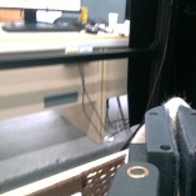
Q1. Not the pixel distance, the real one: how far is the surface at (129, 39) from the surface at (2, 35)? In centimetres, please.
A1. 64.3

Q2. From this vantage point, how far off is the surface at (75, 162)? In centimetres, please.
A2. 169.7

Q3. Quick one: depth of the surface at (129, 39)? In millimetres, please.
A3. 1511

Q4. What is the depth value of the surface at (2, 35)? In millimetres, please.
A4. 1452

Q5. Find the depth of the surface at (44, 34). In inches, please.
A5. 62.2

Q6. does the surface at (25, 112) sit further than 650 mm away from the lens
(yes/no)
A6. yes

